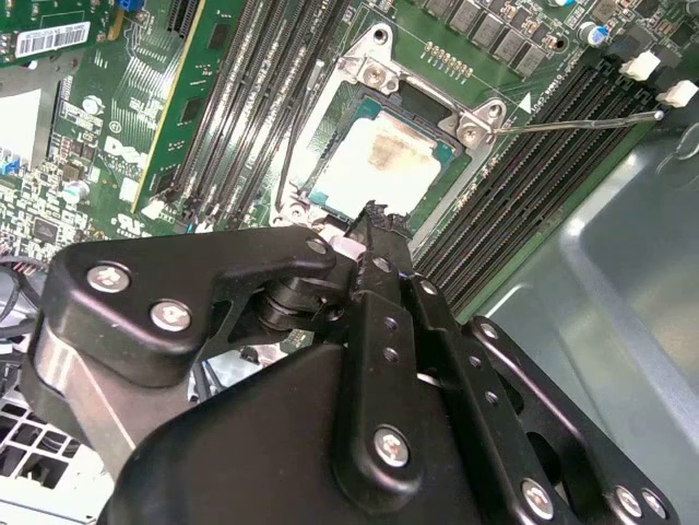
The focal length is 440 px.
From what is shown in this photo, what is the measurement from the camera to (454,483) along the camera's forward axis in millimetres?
70

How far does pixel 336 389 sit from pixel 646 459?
0.115 meters

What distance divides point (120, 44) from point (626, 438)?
23.2 cm

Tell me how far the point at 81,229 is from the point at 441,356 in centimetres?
20.3

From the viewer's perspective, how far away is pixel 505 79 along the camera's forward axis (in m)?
0.172

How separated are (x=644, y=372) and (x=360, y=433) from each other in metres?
0.128

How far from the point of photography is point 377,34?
16.6 cm

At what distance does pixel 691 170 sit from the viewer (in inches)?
6.46

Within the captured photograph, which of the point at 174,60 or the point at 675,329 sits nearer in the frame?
the point at 675,329

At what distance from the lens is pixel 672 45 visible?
0.163 m

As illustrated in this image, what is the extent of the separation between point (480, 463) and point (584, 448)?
35 mm

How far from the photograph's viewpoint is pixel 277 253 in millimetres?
102

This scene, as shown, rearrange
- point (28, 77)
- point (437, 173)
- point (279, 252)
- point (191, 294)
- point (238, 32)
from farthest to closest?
point (437, 173), point (238, 32), point (28, 77), point (279, 252), point (191, 294)

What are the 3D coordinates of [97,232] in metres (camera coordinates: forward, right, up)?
(0.220, -0.128, 0.014)

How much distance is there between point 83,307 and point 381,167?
14.2 cm

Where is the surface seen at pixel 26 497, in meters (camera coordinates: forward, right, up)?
(0.217, -0.162, -0.120)

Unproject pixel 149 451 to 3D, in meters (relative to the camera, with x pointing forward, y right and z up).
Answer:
(0.053, -0.025, -0.024)

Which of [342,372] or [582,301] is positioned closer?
[342,372]

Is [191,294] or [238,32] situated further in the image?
[238,32]

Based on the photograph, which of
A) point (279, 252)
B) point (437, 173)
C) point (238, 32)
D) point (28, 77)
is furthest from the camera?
point (437, 173)

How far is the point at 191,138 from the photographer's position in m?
0.182

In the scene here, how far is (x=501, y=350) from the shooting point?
0.112 metres

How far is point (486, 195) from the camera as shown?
0.643ft
